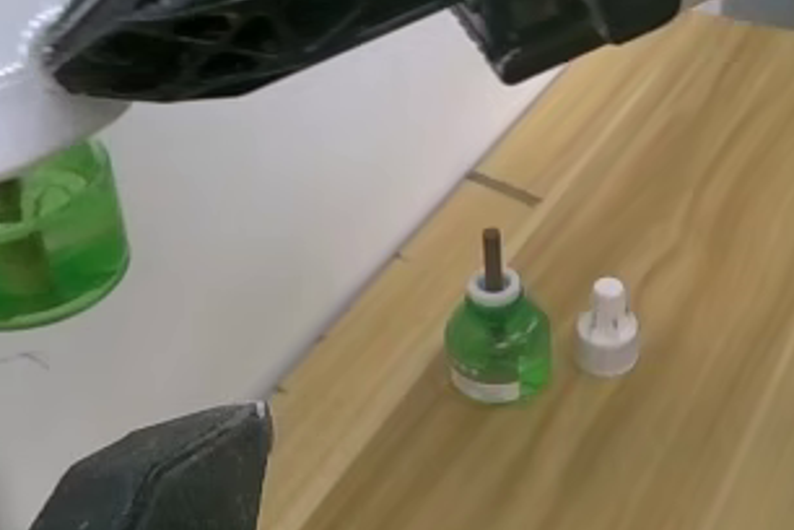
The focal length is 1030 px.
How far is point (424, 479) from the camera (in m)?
0.406
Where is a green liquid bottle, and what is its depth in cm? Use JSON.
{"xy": [11, 242], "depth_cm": 18.6}
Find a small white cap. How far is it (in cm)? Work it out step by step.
Pixel: (600, 328)
Endpoints: (607, 276), (607, 378)
Size in pixels = 378 - 276 = 102 px
Actual size ≈ 4.5 cm
Distance = focal length × actual size / size in pixels = 1030 × 4.5 / 102 = 45.4 cm
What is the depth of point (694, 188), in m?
0.534
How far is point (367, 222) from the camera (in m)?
0.494
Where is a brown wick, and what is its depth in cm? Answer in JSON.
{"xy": [494, 255], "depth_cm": 40.2}
